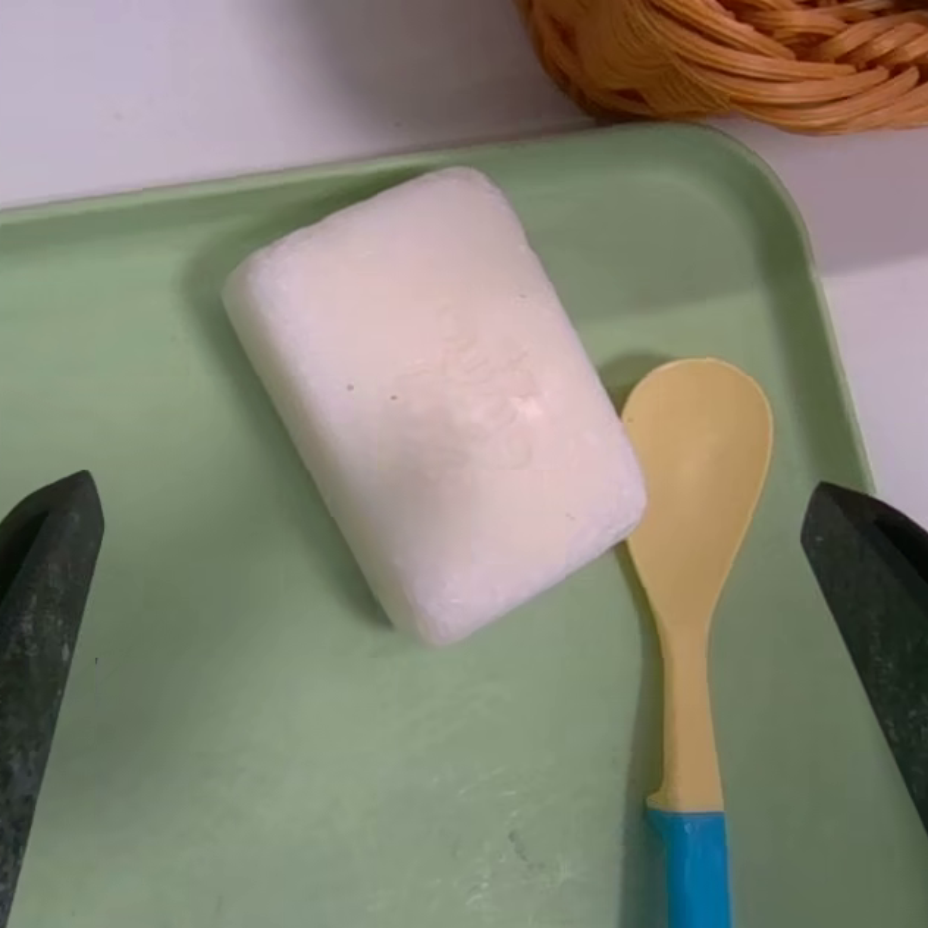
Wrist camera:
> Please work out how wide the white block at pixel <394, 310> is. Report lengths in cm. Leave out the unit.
6.1
